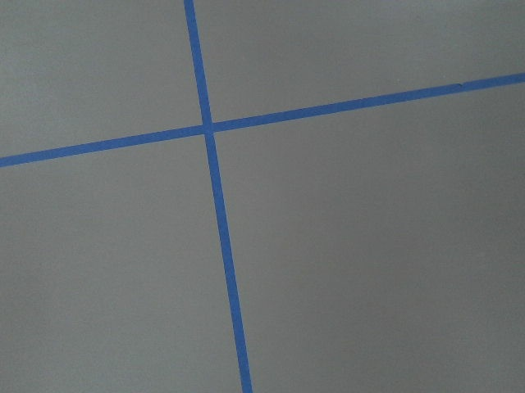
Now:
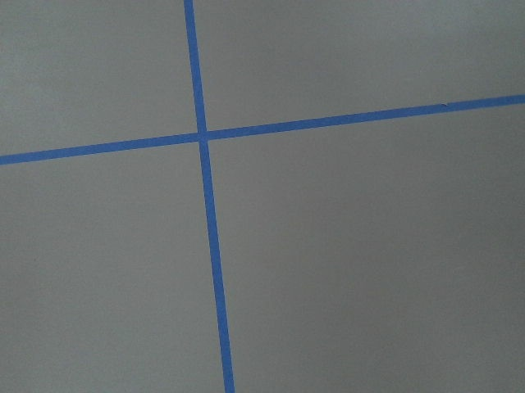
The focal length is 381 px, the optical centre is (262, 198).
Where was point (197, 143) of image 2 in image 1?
[202, 136]
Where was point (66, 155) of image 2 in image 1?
[67, 154]
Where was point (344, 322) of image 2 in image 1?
[364, 315]
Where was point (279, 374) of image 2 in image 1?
[298, 372]
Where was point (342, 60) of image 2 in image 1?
[350, 42]
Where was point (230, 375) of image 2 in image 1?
[248, 374]
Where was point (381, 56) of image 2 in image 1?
[391, 35]
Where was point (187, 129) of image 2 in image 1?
[191, 122]
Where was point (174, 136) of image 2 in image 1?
[178, 129]
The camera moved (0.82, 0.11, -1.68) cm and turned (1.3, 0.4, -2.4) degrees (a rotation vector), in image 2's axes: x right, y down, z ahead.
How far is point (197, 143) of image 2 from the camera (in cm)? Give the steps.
Same point in image 1: (202, 136)
Lens distortion: small
Without the rotation = (202, 136) rotated by (-1.3, -0.4, 2.4) degrees = (202, 142)
Parallax in x = 202 − 197 = 5 px, too small to triangulate
Estimated depth ≈ 41.4 cm
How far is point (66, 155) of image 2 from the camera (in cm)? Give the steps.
Same point in image 1: (67, 154)
Lens distortion: small
Without the rotation = (67, 154) rotated by (-1.3, -0.4, 2.4) degrees = (66, 154)
Parallax in y = 154 − 155 = -1 px, too small to triangulate
Estimated depth ≈ 41.4 cm
